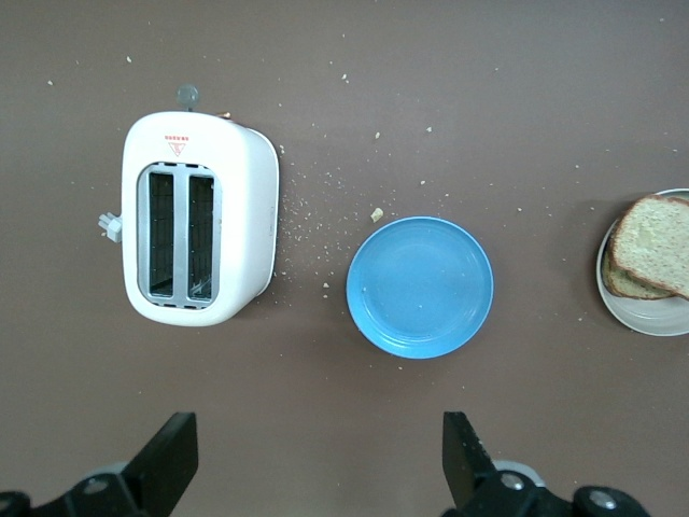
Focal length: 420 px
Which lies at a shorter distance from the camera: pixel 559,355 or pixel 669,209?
pixel 669,209
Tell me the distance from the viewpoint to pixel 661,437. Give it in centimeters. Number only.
61.6
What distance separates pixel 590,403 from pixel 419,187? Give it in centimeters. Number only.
40.8
